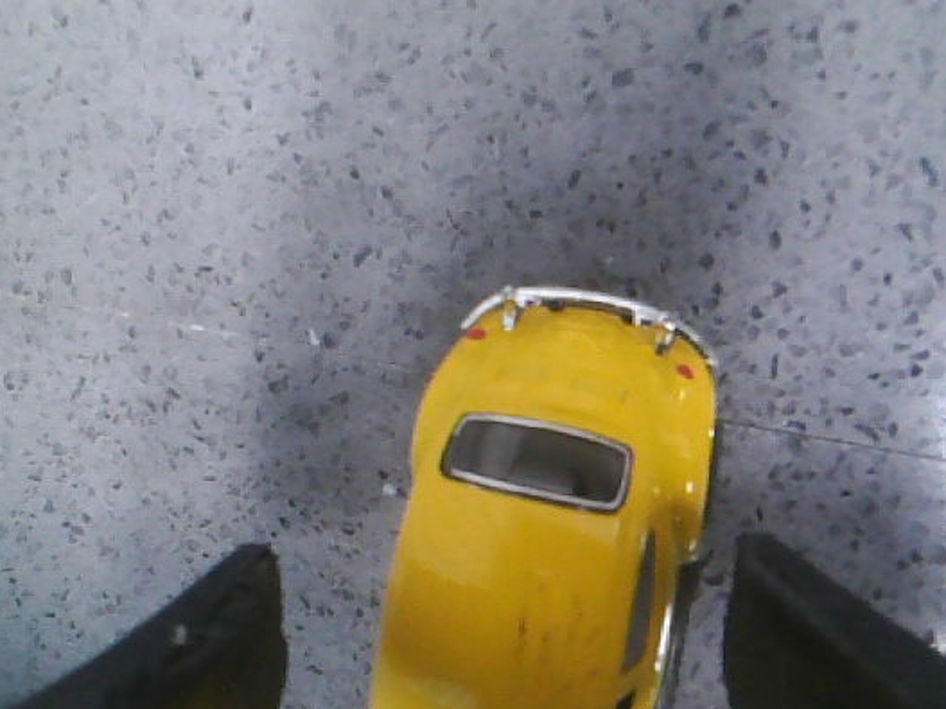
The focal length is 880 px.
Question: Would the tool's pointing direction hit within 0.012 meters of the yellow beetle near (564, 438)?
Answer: nope

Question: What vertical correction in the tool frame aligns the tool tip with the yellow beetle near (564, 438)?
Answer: up: 0.023 meters

